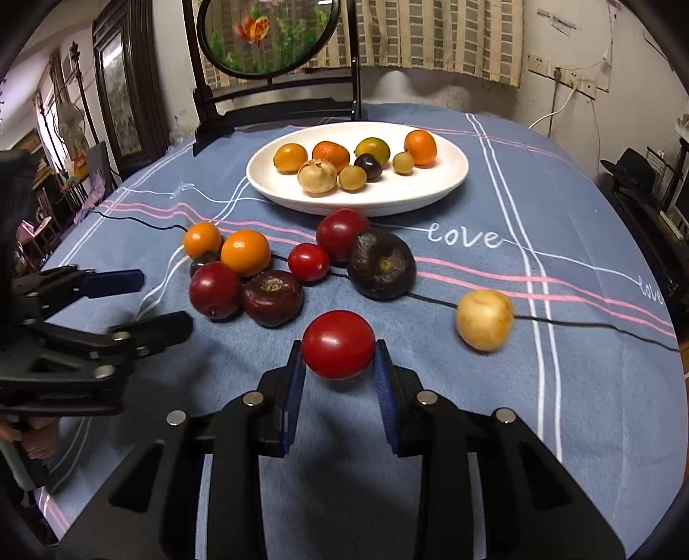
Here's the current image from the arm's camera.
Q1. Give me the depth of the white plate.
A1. 0.289m

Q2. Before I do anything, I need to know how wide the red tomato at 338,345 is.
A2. 0.033m

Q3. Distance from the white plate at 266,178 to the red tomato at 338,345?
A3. 0.249m

